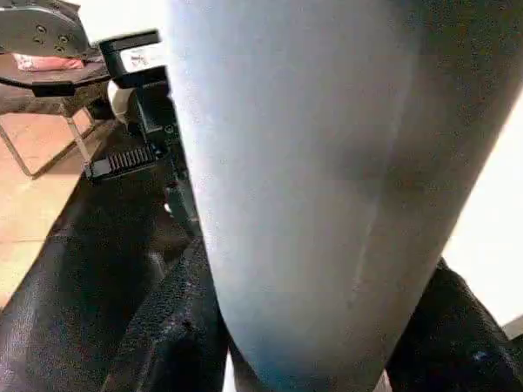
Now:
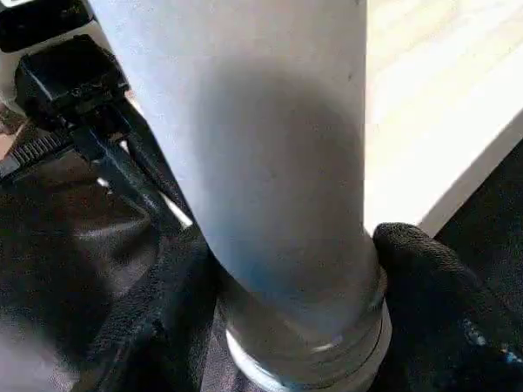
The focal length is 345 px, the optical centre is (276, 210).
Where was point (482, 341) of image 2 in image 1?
on the gripper
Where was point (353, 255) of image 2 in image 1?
on the gripper
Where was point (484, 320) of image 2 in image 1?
on the gripper
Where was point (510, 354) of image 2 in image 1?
on the gripper
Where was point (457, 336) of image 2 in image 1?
on the gripper
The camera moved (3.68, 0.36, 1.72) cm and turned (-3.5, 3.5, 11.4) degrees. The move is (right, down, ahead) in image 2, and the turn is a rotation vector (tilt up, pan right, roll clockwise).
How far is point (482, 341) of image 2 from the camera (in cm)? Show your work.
In image 1: it moves with the camera, so can't triangulate
Depth ≈ 6.0 cm
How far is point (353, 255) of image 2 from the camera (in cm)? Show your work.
In image 1: it moves with the camera, so can't triangulate
Depth ≈ 8.1 cm
